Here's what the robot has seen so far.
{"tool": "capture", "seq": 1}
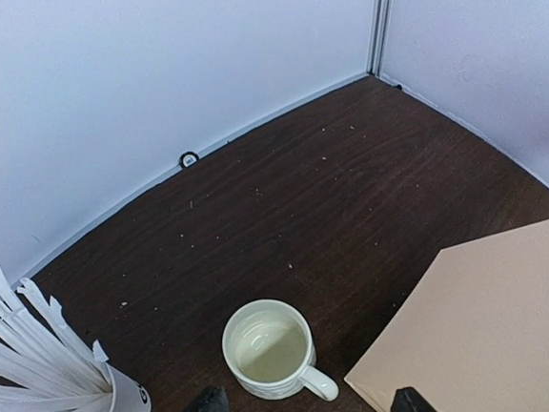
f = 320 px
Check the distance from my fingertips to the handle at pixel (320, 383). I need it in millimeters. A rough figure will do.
216 mm.

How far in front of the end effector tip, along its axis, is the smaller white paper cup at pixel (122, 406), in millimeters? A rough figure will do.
98 mm.

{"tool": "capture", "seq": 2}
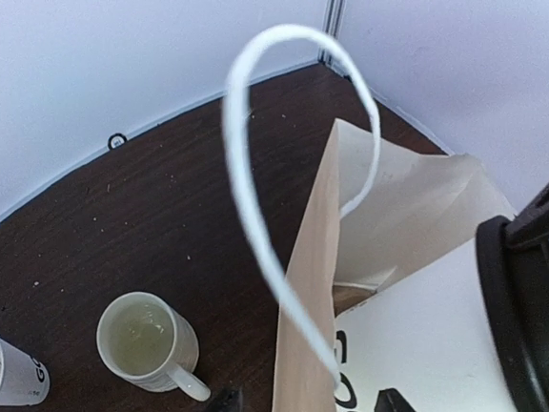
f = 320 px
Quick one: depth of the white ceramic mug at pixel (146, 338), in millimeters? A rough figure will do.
340 mm.

